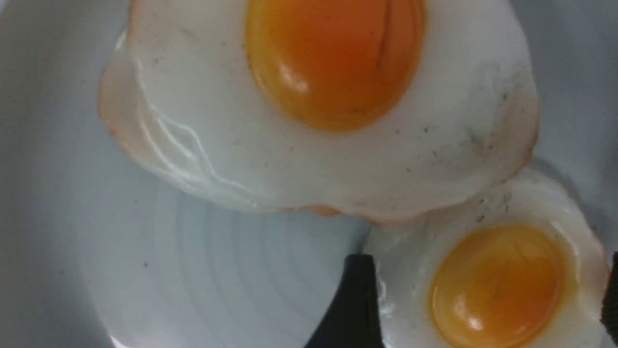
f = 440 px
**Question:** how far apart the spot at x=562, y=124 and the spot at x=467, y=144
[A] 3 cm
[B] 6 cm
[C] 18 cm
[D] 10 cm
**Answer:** B

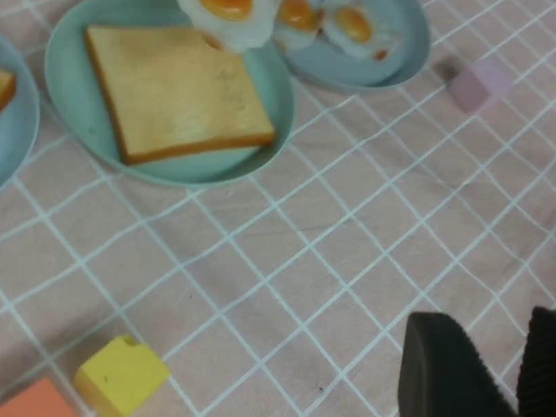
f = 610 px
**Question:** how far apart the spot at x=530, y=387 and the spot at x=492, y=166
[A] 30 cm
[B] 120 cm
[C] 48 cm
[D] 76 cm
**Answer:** C

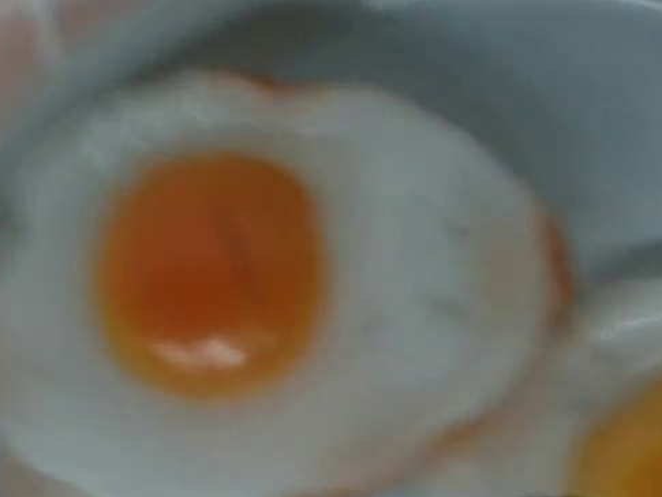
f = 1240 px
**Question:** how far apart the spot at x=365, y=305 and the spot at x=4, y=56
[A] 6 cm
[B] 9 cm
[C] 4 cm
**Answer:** B

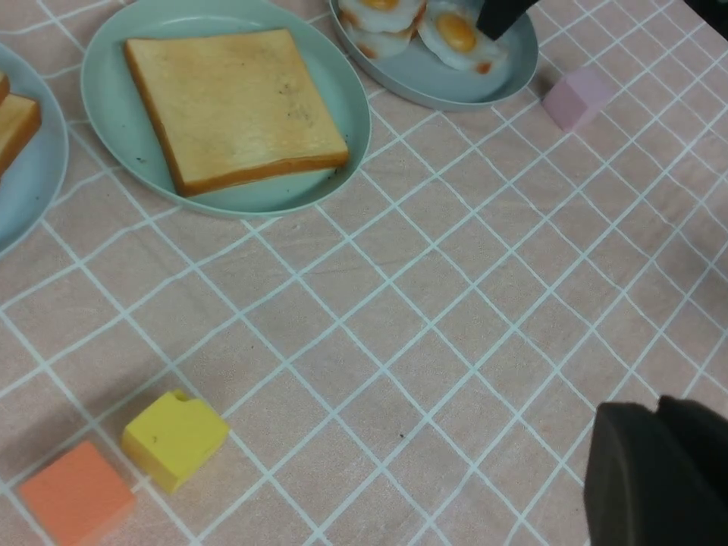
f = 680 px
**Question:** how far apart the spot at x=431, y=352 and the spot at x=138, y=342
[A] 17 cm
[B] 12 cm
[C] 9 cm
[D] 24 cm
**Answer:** A

